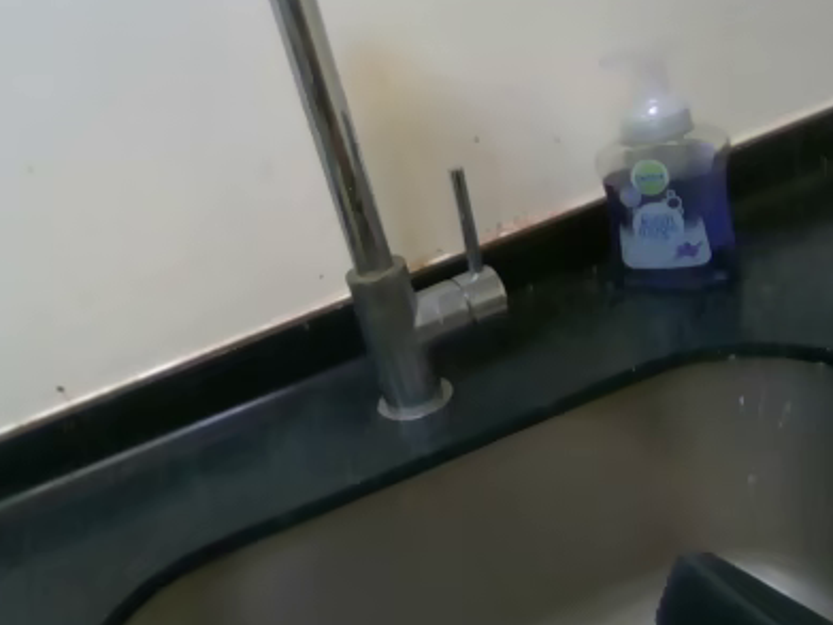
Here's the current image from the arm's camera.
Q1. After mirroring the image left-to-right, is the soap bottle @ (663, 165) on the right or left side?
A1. Left

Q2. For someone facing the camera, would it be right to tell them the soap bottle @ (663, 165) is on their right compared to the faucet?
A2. No

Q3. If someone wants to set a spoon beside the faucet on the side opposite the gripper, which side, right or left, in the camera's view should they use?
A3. Right

